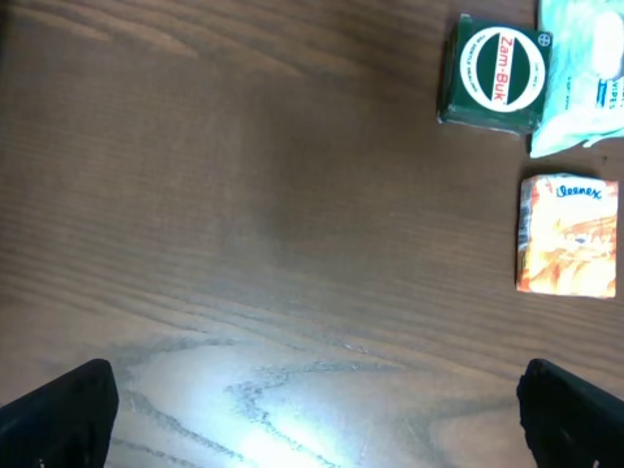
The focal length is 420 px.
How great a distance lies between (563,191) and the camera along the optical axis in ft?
0.845

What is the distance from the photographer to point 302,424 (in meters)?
0.272

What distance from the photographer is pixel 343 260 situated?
0.920ft

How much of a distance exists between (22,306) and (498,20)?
0.377 meters

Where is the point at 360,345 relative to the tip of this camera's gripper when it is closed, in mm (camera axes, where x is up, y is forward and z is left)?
(-39, 181, -32)

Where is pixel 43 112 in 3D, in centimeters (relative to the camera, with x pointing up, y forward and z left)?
(8.2, 28.5, 18.2)

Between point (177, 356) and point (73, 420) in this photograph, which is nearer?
point (73, 420)

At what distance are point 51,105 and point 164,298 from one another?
0.152 m

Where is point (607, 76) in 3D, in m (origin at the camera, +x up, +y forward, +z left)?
(0.097, 0.255, -0.181)

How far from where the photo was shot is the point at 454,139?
28.7 centimetres

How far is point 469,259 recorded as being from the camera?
0.281m

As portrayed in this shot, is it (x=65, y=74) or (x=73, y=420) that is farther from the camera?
(x=65, y=74)

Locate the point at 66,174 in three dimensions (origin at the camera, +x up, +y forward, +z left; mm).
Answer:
(40, 282, 164)

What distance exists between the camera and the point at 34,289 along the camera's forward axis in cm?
27.6

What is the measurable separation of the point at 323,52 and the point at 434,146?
0.329 feet

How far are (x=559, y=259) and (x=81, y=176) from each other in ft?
1.023

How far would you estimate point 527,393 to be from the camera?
3.53 inches

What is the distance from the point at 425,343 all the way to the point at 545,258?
0.092 metres

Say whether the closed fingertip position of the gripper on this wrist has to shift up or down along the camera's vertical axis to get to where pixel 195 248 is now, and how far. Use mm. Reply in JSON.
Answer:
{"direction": "up", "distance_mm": 24}

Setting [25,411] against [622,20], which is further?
[622,20]

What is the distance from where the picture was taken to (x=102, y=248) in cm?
27.9

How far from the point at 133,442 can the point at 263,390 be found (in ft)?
0.295

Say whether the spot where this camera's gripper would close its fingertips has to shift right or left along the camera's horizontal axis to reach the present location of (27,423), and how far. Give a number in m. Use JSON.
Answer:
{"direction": "left", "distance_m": 0.048}

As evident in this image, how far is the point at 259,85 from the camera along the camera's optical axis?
0.945 feet

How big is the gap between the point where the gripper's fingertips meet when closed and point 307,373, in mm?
189
